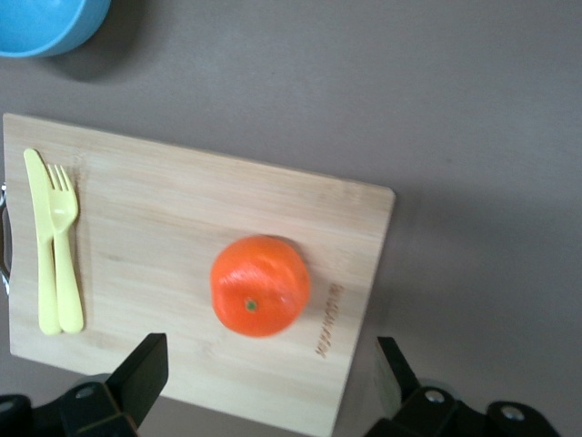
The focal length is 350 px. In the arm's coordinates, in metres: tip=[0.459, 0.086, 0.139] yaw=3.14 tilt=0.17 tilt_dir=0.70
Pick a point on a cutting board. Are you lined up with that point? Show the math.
Cutting board: pixel (162, 207)
Where the gripper would land: (294, 288)
Gap right in the image ≈ -0.116 m
Gap up in the image ≈ 0.050 m
Image right, in the arm's axes = (cos(yaw), sin(yaw)) = (cos(3.14), sin(3.14)) = (-1.000, 0.002)
Image up, in the arm's axes = (-sin(yaw), cos(yaw)) = (-0.002, -1.000)
Move = gap right × image right + gap up × image up = -0.116 × (-1.000, 0.002) + 0.050 × (-0.002, -1.000) = (0.116, -0.050) m
Target = tip + move = (0.459, 0.086) + (0.116, -0.050) = (0.575, 0.036) m
Distance to move = √(0.116² + (-0.050)²) = 0.126 m
Lined up (within 0.02 m)? 0.126 ≥ 0.02, so no
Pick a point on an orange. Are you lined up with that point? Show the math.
Orange: pixel (259, 277)
Where the gripper would land: (294, 288)
Gap right in the image ≈ -0.023 m
Gap up in the image ≈ 0.009 m
Image right, in the arm's axes = (cos(yaw), sin(yaw)) = (cos(3.14), sin(3.14)) = (-1.000, 0.002)
Image up, in the arm's axes = (-sin(yaw), cos(yaw)) = (-0.002, -1.000)
Move = gap right × image right + gap up × image up = -0.023 × (-1.000, 0.002) + 0.009 × (-0.002, -1.000) = (0.023, -0.009) m
Target = tip + move = (0.459, 0.086) + (0.023, -0.009) = (0.482, 0.077) m
Distance to move = √(0.023² + (-0.009)²) = 0.025 m
Lined up (within 0.02 m)? 0.025 ≥ 0.02, so no
